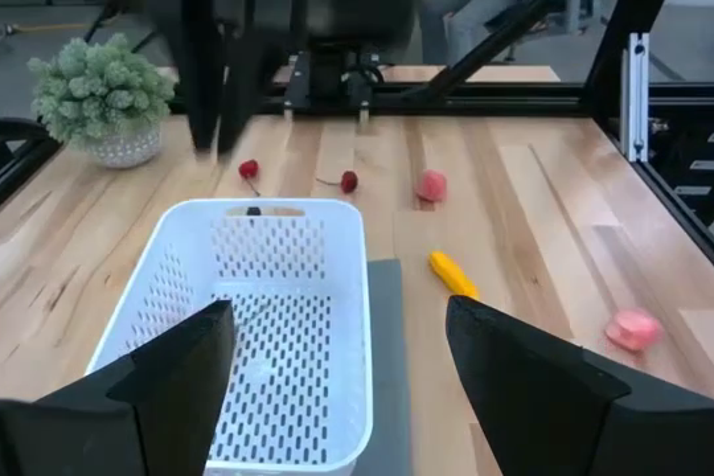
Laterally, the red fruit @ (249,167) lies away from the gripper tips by 70 millimetres to the left.
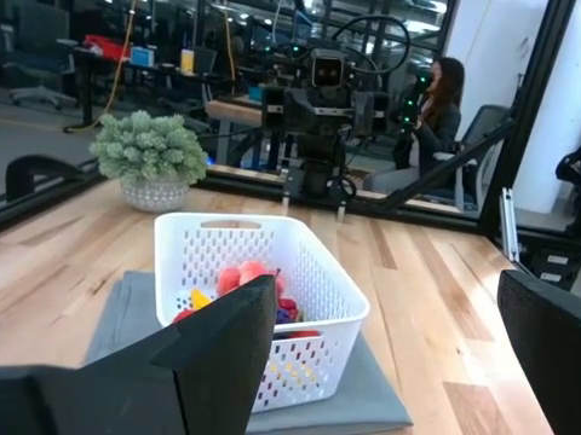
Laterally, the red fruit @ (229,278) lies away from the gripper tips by 133 millimetres to the left.
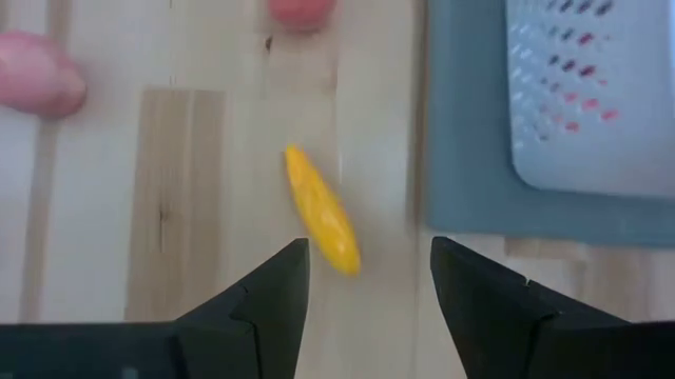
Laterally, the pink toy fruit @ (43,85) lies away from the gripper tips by 127 millimetres to the left.
